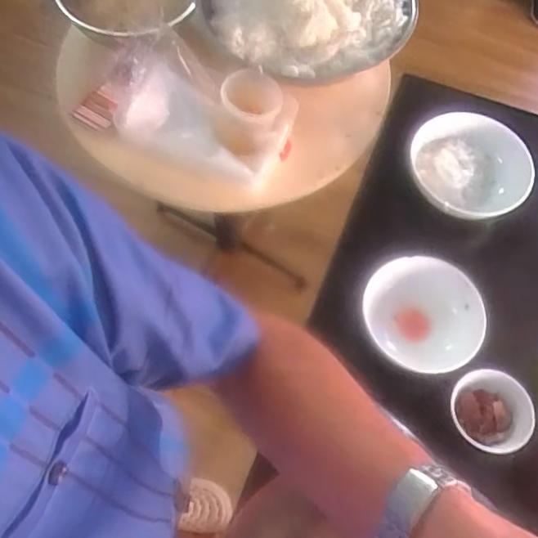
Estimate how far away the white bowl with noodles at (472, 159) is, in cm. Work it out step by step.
Edges: (411, 165), (534, 165)
Real span ~ 20.1 cm
Apparent span = 534 - 411 = 123 px
Focal length ~ 540 px
Distance from the camera = focal length * real span / apparent span = 540 * 20.1 / 123 = 88.2 cm
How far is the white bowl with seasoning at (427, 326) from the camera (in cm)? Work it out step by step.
Edges: (362, 313), (486, 313)
Real span ~ 17.8 cm
Apparent span = 486 - 362 = 124 px
Distance from the camera = focal length * real span / apparent span = 540 * 17.8 / 124 = 77.5 cm
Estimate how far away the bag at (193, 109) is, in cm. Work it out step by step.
Edges: (107, 70), (290, 148)
Real span ~ 31.9 cm
Apparent span = sqrt((290 - 107)**2 + (148 - 70)**2) = 199 px
Distance from the camera = focal length * real span / apparent span = 540 * 31.9 / 199 = 86.6 cm
